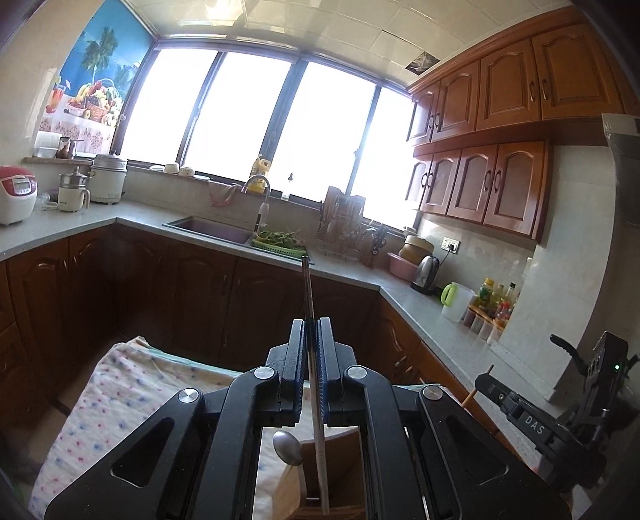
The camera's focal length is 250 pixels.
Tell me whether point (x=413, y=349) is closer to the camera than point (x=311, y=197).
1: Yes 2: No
1: Yes

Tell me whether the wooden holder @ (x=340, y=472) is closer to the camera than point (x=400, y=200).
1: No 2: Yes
2: Yes

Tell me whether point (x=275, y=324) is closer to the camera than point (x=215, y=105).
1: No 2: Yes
2: Yes

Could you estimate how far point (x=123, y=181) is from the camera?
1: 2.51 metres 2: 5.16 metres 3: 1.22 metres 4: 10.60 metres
3: 1.22 metres

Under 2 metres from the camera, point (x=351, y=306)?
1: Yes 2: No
1: Yes

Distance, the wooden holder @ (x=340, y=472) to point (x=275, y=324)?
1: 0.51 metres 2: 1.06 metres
2: 1.06 metres

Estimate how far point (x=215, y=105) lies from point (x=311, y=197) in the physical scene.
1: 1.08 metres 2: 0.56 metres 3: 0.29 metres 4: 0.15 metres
1: 1.08 metres

